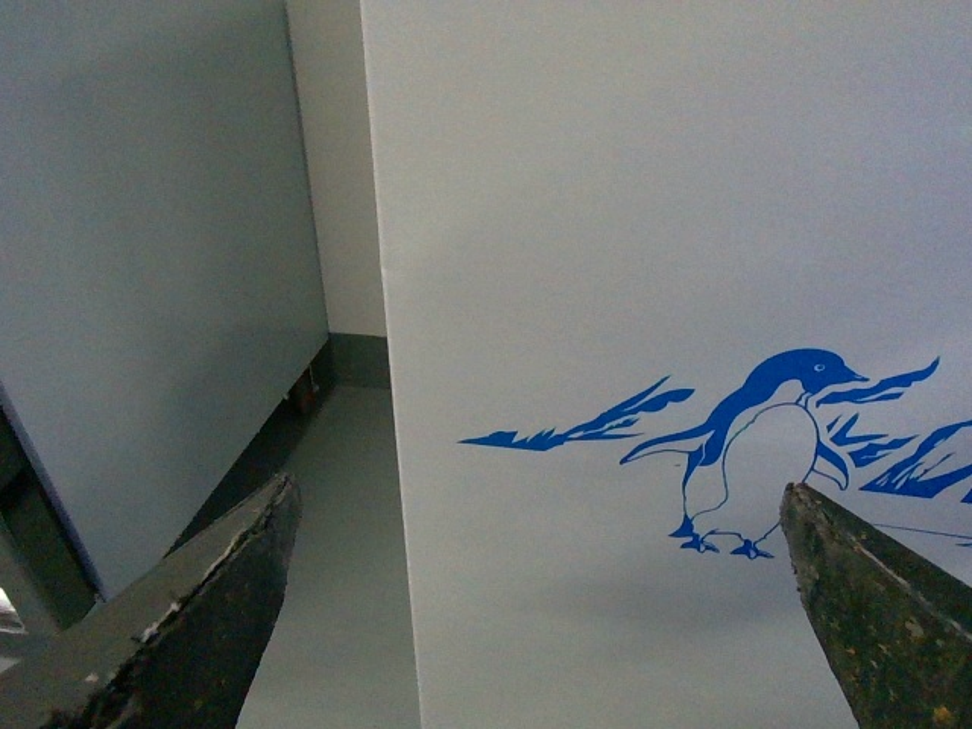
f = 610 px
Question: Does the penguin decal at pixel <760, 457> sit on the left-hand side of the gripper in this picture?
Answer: No.

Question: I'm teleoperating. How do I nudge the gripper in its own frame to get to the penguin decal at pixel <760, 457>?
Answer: Right: 5.0 inches, down: 4.6 inches and forward: 6.3 inches.

